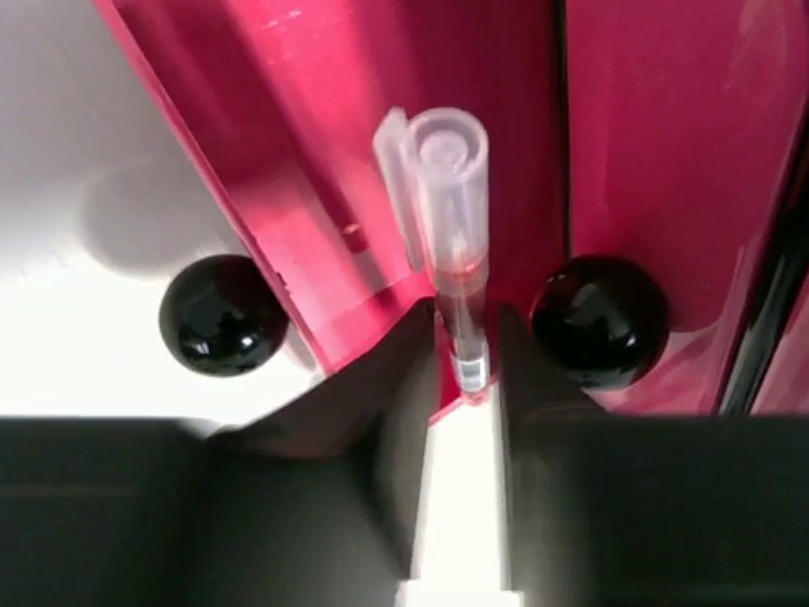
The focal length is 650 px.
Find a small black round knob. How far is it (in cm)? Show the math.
Location: (224, 321)
Opposite edges: (186, 267), (251, 369)
Apparent size = √((251 - 186)² + (369 - 267)²) = 121 px
Real size ≈ 3.0 cm
Distance from the camera = focal length · real size / apparent size = 650 · 3.0 / 121 = 16.1 cm
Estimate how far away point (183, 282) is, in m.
0.16
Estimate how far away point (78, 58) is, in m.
0.14
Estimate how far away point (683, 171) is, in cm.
11.2
